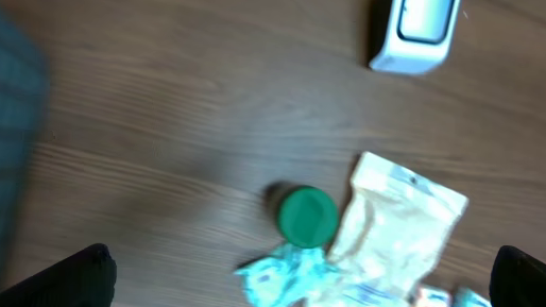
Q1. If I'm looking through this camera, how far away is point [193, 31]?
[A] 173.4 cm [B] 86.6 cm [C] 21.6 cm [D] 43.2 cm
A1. [D]

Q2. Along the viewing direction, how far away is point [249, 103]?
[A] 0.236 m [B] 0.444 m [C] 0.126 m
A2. [B]

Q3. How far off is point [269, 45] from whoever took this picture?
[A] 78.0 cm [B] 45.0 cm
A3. [B]

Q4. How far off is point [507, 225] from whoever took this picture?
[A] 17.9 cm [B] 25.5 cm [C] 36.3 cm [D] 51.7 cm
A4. [D]

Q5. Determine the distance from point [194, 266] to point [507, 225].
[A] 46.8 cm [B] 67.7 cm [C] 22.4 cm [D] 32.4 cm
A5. [A]

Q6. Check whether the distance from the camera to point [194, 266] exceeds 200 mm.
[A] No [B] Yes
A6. [B]

